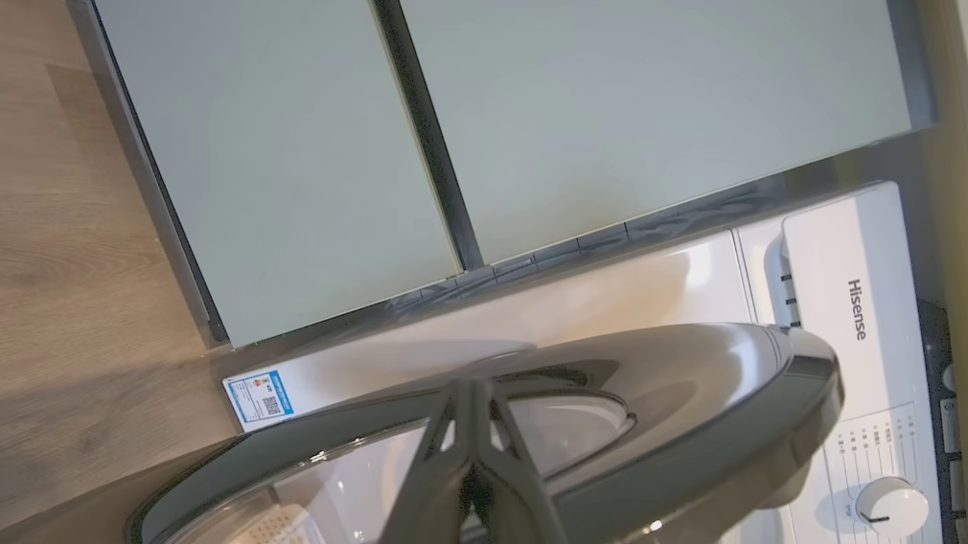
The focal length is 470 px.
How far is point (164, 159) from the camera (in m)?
0.581
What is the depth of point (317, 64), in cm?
47.0
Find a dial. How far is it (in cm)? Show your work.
Pixel: (892, 504)
Edge pixels: (873, 527), (913, 486)
Span in pixels = sqrt((913 - 873)^2 + (527 - 486)^2) = 57 px
Real span: about 5.2 cm
Depth = focal length * real span / span in pixels = 470 * 5.2 / 57 = 42.9 cm
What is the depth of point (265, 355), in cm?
65.1
